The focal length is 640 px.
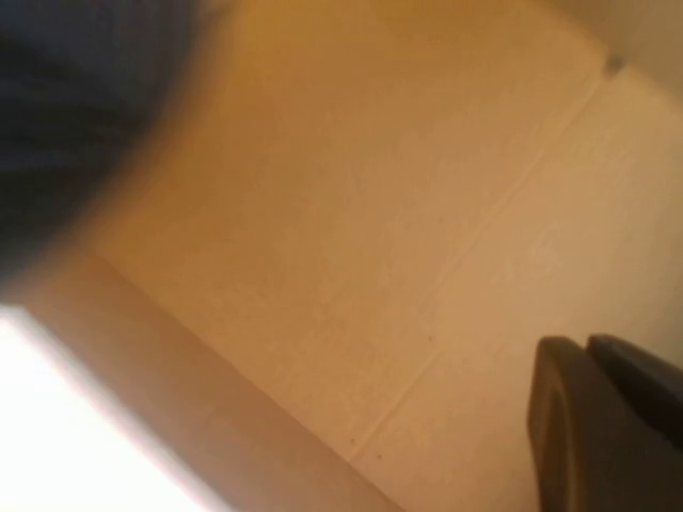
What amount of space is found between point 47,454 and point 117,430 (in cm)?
2.7

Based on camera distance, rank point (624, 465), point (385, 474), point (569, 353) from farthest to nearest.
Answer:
point (385, 474) → point (569, 353) → point (624, 465)

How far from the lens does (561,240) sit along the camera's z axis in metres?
0.239

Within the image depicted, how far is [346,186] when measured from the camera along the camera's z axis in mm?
243

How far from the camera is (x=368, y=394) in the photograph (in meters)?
0.237

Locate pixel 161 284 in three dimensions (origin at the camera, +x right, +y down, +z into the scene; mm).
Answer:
(-65, 8, 244)

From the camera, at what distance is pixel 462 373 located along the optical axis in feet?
0.775

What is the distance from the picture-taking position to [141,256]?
245mm

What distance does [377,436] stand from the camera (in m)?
0.235

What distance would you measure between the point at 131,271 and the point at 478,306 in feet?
0.431

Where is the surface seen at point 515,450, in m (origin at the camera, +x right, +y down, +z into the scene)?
(0.066, 0.067, 0.233)

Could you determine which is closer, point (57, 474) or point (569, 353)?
point (569, 353)

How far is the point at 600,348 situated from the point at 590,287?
13.6 cm

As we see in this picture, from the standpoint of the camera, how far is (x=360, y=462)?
9.27 inches

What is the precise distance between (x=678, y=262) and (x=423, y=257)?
9.3 cm

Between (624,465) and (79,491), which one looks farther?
(79,491)

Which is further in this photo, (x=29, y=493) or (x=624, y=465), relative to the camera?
(x=29, y=493)

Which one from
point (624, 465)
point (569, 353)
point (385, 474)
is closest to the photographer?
point (624, 465)

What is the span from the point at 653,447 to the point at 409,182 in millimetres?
169

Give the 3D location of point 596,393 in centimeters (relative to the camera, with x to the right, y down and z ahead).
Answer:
(3.9, 1.9, 9.5)

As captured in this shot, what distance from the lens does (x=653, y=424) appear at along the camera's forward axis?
0.087 metres

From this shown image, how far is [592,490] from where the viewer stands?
0.072 m
